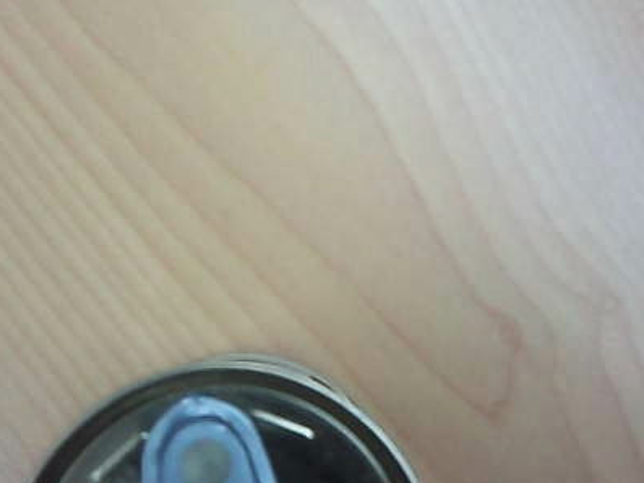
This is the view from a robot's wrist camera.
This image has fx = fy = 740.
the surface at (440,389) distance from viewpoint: 17.0 cm
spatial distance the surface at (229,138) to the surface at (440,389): 7.6 cm
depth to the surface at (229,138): 17.2 cm
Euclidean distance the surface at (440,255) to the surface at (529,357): 3.1 cm
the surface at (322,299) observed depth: 17.0 cm
